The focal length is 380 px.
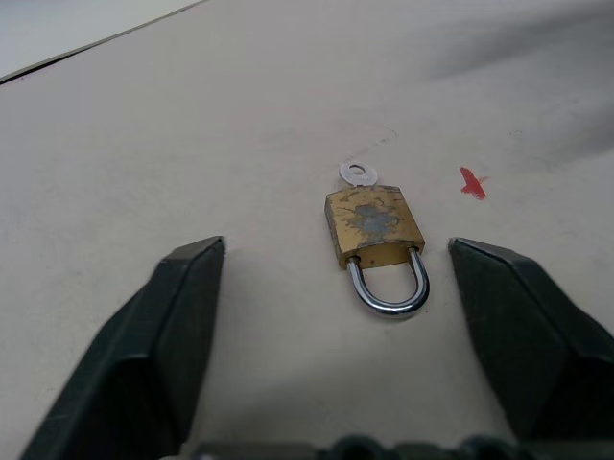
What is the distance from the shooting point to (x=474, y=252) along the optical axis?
0.09 metres

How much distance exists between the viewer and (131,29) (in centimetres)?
20.4

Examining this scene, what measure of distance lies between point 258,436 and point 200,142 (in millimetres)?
102

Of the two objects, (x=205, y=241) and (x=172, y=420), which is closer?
(x=172, y=420)

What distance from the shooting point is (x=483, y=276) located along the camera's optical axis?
3.39 inches

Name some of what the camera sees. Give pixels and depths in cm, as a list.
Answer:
- brass padlock [373,225]: 10.0 cm
- key [358,174]: 12.3 cm

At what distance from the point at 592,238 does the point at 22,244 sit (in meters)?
0.16

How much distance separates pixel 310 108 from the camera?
0.499ft

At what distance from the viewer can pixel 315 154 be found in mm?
133

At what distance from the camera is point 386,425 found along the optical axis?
0.08m

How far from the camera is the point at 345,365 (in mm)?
84

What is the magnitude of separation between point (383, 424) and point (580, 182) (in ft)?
0.33

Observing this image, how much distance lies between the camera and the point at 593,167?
4.84 inches

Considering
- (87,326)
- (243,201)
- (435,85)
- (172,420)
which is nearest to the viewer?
(172,420)

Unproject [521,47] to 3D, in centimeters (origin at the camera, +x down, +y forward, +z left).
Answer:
(-8.6, 17.7, -10.1)

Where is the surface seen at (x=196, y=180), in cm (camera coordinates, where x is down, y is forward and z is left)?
(-1.6, 12.5, 3.7)

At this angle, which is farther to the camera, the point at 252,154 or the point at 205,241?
the point at 252,154

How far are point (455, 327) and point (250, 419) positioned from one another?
0.168ft
